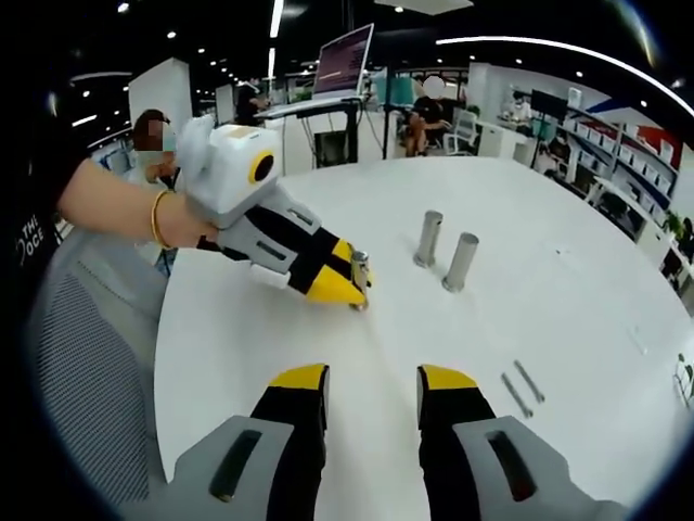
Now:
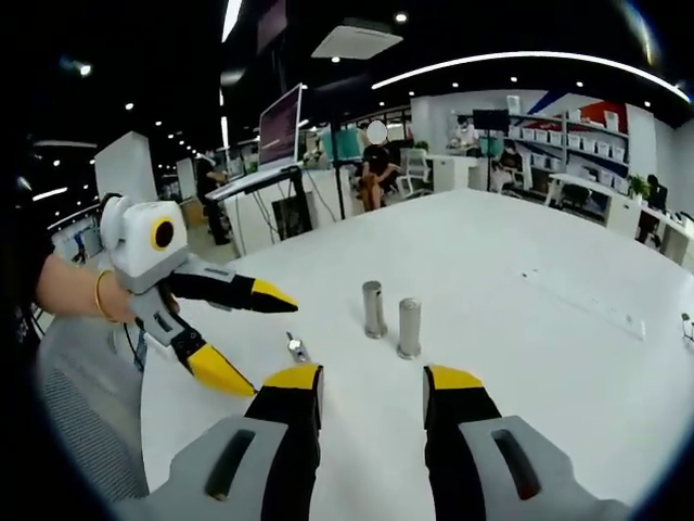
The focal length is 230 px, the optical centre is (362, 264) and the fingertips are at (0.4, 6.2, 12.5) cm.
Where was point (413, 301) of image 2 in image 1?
[474, 236]
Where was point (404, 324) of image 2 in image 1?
[458, 257]
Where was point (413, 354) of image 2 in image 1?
[457, 288]
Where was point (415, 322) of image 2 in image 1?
[468, 258]
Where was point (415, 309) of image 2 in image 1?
[473, 245]
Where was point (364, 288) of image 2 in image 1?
[427, 215]
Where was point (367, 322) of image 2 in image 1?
[419, 250]
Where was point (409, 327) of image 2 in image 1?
[462, 261]
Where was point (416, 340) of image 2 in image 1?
[464, 275]
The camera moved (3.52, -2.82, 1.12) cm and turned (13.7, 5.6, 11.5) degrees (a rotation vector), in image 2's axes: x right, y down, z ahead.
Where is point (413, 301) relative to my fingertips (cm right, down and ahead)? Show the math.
In image 1: (474, 236)
Lens distortion: too large to triangulate
Depth: about 19.5 cm
Right of the camera: about 4.5 cm
Down from the camera: about 3.2 cm
Offset = (right, down, depth) - fingertips = (4.5, 3.2, 19.5) - (0.4, 6.2, 12.5) = (4.1, -3.0, 7.0) cm
Is that point where the fingertips would close? no
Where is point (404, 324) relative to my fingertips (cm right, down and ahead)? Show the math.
In image 1: (458, 257)
Lens distortion: too large to triangulate
Depth: about 19.7 cm
Right of the camera: about 3.7 cm
Down from the camera: about 5.4 cm
Offset = (right, down, depth) - fingertips = (3.7, 5.4, 19.7) - (0.4, 6.2, 12.5) = (3.3, -0.8, 7.2) cm
Is that point where the fingertips would close? no
